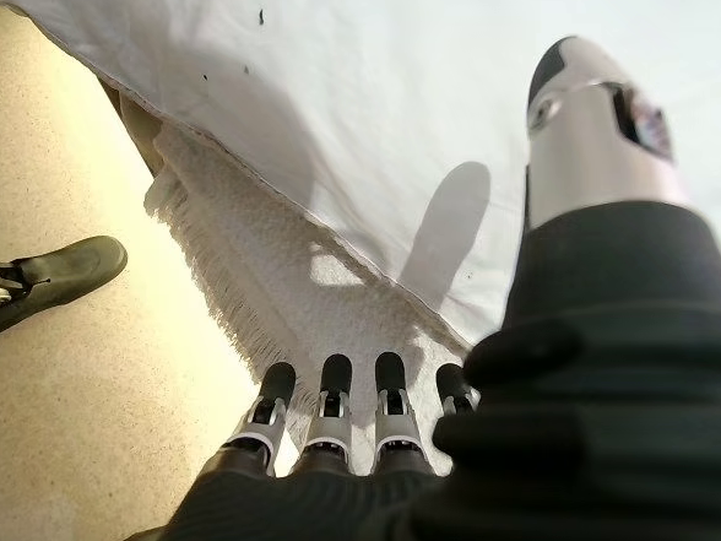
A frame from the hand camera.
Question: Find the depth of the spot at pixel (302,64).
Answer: approximately 15.0cm

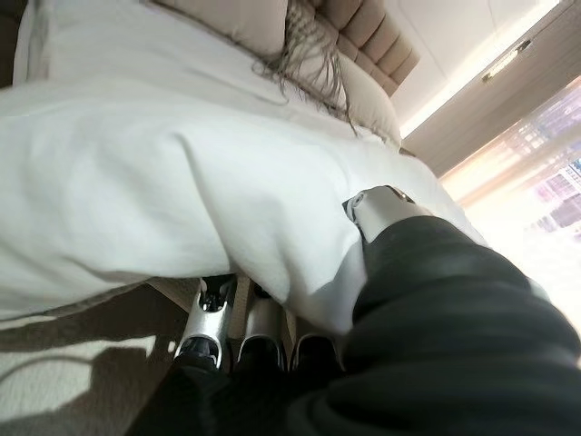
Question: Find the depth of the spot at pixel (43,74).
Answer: approximately 44.0cm

